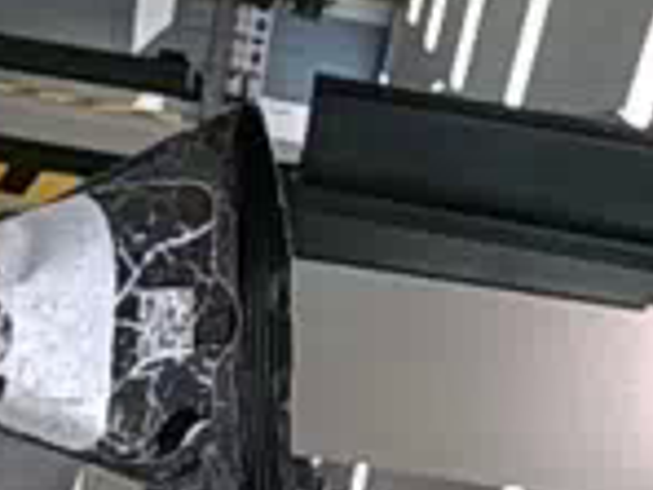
Q: How much distance separates the camera from point column 566, row 293? Measure in m. No need to be exact.
A: Around 1.8 m.
Q: Tell me the distance between the camera and point column 368, row 245. Measure in m. No need to be exact.
A: Around 1.8 m.
Q: ok so point column 597, row 390 and point column 165, row 15, which one is further away from the camera in this shot
A: Point column 165, row 15.
Q: Which is nearer in depth, point column 421, row 284 or point column 447, row 134?
A: Point column 447, row 134.
Q: Taking depth into account, what's the distance between point column 597, row 390 and point column 421, row 284? Measure in m. No need to be exact.
A: Around 0.6 m.
Q: Checking: how far is point column 125, row 77 from my camera right now? Measure in m. No need to be exact.
A: Around 2.3 m.
